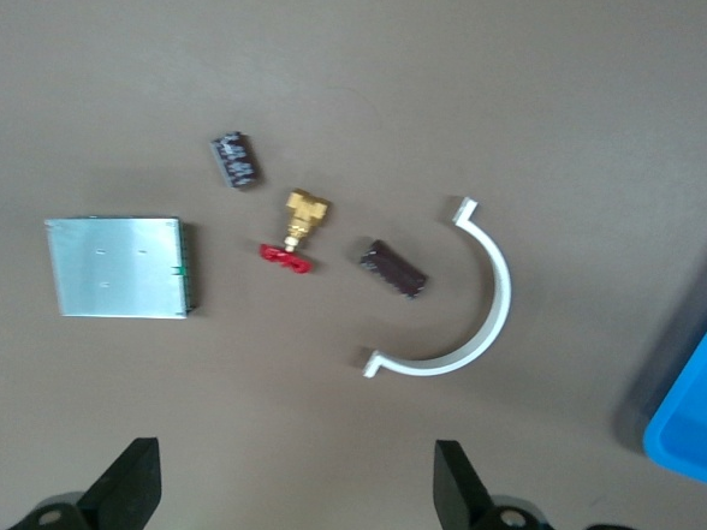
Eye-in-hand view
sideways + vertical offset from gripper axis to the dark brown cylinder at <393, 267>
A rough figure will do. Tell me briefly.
7 cm to the right and 6 cm up.
